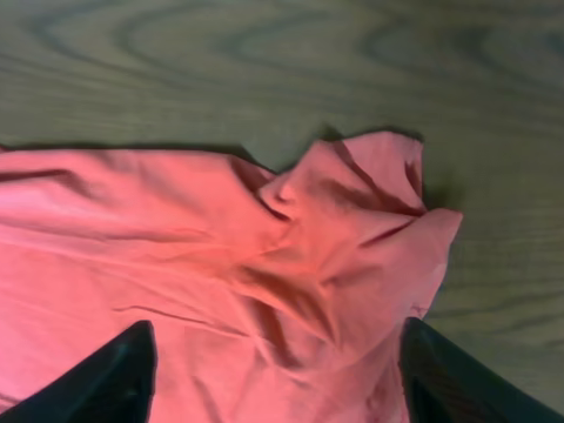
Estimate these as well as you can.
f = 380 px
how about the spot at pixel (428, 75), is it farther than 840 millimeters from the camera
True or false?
false
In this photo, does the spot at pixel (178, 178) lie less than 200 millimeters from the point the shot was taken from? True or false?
false
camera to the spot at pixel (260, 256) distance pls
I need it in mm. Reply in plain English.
It's 369 millimeters away.
